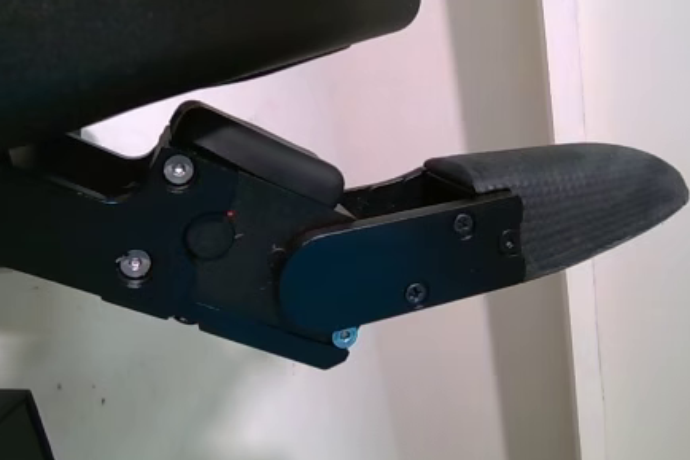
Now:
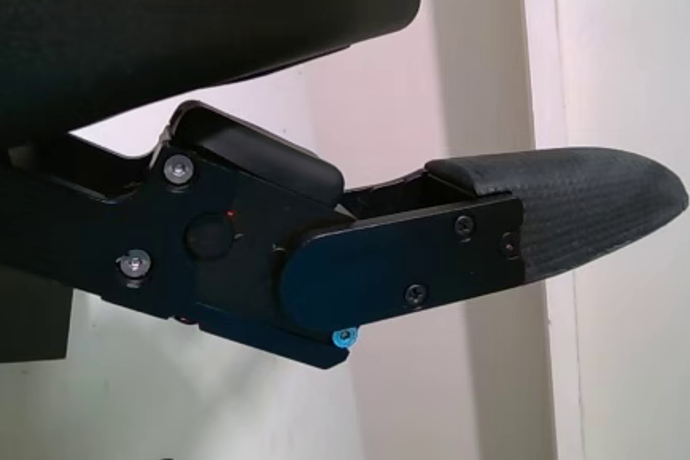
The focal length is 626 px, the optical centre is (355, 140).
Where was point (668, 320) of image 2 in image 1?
[685, 242]
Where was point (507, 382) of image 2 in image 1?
[522, 308]
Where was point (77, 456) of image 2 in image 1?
[96, 373]
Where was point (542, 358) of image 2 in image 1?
[557, 284]
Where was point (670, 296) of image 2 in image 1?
[687, 218]
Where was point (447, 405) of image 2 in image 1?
[462, 332]
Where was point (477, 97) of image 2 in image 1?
[489, 19]
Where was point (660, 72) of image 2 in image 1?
out of view
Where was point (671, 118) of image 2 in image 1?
out of view
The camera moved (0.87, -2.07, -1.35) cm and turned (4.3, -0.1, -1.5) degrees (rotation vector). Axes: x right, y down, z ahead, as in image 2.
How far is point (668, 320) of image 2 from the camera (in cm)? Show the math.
Same point in image 1: (685, 242)
Lens distortion: small
With the camera's turn undone = (685, 242) rotated by (-4.3, 0.1, 1.5) degrees = (688, 300)
Parallax in x = 688 − 668 = 20 px
Pixels from centre = 688 − 355 = 333 px
Depth = (focal length × move right − pixels from centre × move ahead) / parallax = (626 × 0.87 − 333 × (-1.35)) / 20 = (544.62 − (-449.55)) / 20 = 994.17 / 20 = 49.7 cm
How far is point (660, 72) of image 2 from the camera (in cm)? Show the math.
Same point in image 1: out of view, so can't triangulate
Depth by eye ≈ 46.7 cm
